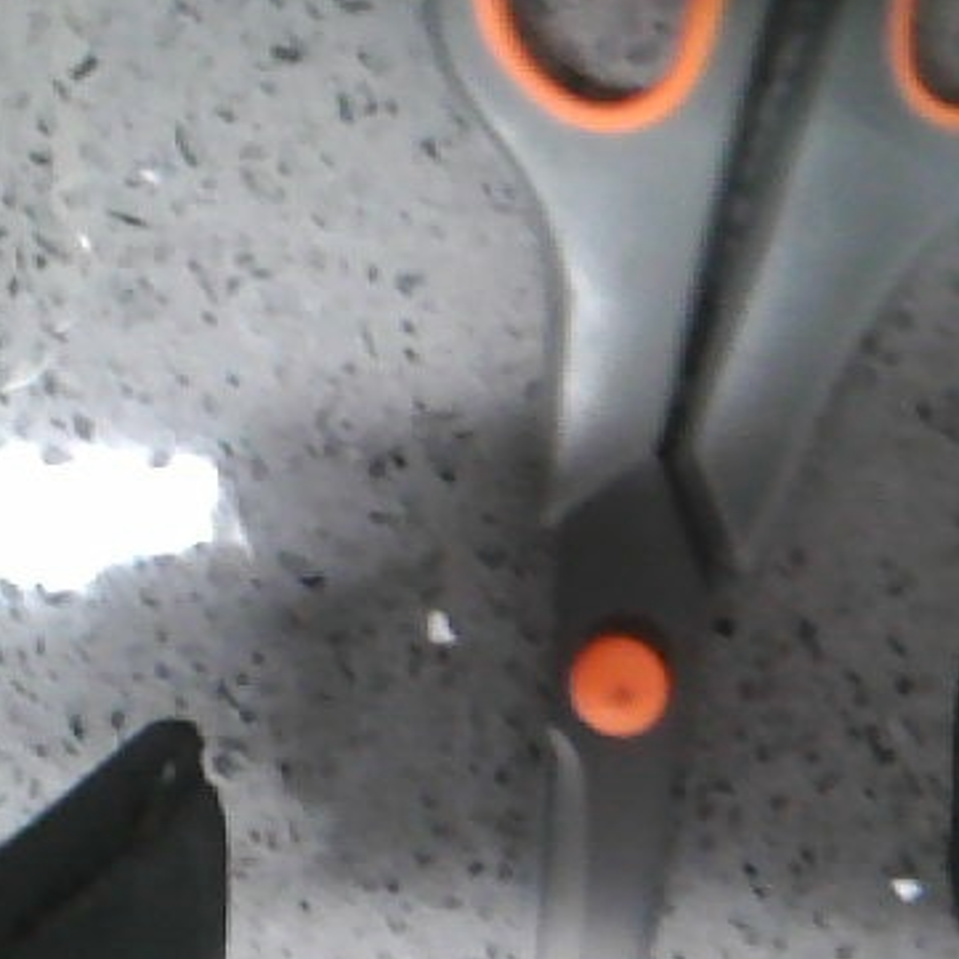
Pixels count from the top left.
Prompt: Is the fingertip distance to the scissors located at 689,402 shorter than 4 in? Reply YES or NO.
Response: YES

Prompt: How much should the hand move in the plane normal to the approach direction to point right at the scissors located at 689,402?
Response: right 0.3 in, then up 1.1 in

